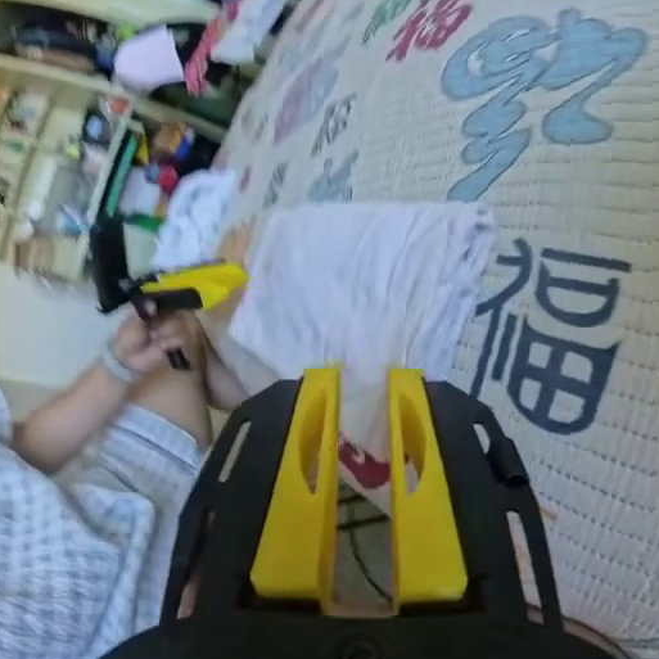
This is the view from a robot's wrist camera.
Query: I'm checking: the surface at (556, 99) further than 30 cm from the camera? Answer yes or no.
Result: No.
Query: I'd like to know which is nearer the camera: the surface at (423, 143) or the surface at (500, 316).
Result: The surface at (500, 316).
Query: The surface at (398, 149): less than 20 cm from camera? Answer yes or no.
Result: No.
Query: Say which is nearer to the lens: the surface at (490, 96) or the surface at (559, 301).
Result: The surface at (559, 301).
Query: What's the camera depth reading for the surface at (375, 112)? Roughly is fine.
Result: Around 32 cm.
